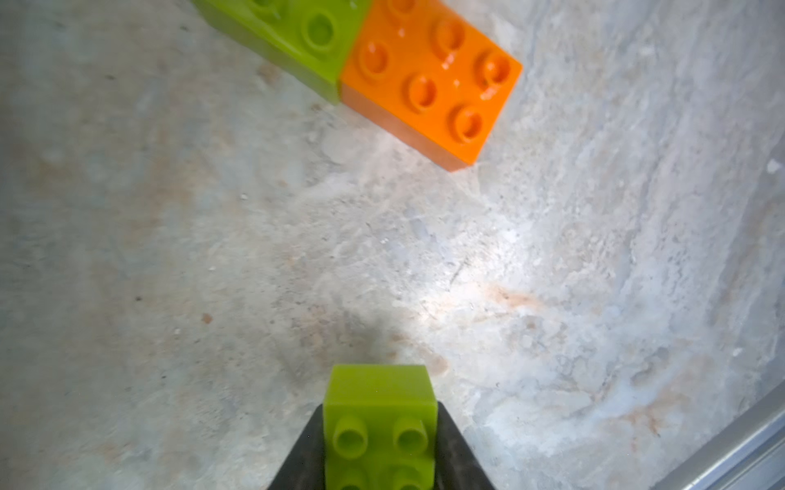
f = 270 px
the lime brick seen at (379, 428) distance (gripper tips) (centimetres): 2.2
